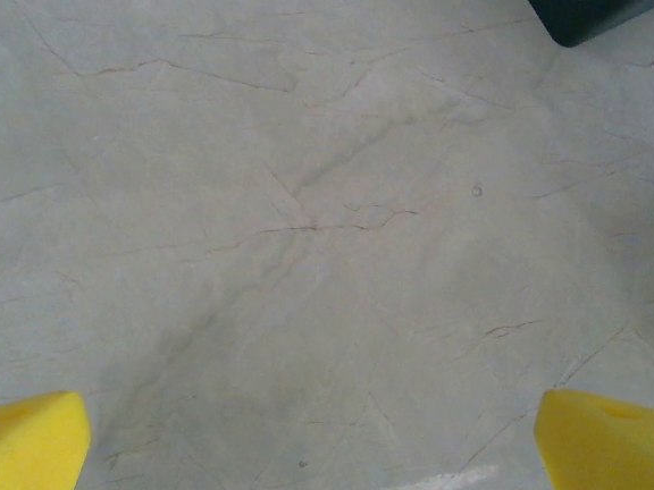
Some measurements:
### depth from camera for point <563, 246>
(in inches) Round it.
9

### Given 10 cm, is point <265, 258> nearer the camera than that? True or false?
False.

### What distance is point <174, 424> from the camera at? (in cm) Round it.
17

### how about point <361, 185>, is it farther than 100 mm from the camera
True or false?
True.

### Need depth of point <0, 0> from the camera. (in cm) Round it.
18

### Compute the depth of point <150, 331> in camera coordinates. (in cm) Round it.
17

